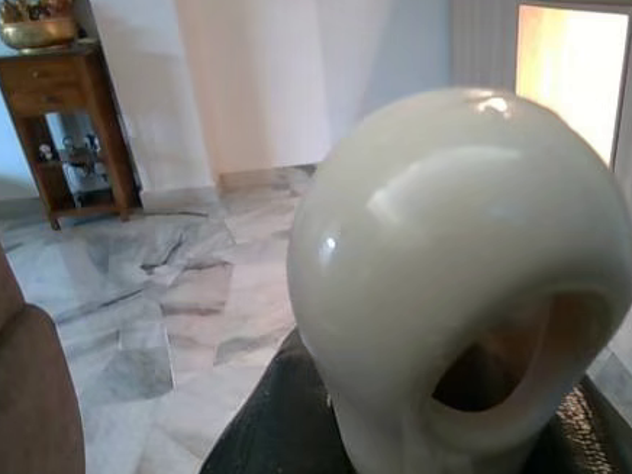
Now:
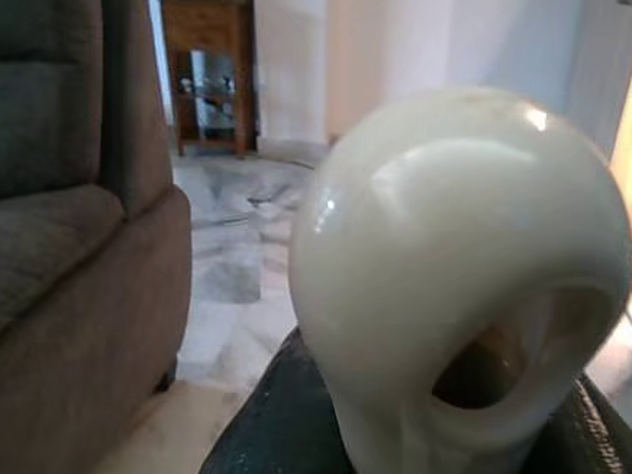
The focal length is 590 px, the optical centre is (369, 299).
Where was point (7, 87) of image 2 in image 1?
out of view
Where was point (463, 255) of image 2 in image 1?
moved
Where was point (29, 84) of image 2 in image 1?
out of view
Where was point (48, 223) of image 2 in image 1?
out of view
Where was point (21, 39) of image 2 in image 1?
out of view
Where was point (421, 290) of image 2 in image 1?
moved
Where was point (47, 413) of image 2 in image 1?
out of view
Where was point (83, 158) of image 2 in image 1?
out of view
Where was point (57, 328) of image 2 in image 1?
out of view
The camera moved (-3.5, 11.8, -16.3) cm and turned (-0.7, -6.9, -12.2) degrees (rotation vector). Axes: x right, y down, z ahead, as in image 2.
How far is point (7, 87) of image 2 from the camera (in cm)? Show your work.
In image 1: out of view, so can't triangulate
Estimated depth ≈ 82.1 cm
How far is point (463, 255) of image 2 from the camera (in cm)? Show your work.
In image 1: it moved, so can't triangulate
Estimated depth ≈ 6.5 cm
